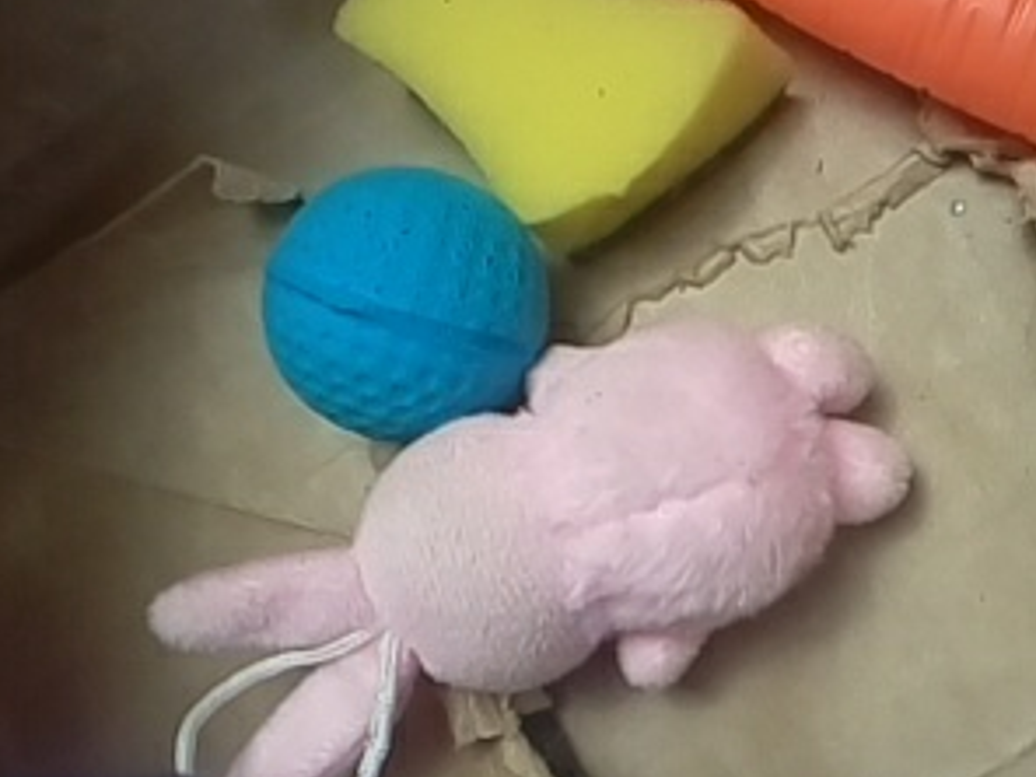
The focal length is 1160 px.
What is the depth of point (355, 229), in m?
0.16
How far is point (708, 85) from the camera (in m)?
0.17
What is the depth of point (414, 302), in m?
0.16
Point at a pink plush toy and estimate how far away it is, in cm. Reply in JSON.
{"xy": [607, 533], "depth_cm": 15.0}
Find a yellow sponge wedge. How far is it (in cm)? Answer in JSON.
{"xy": [561, 68], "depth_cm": 17.0}
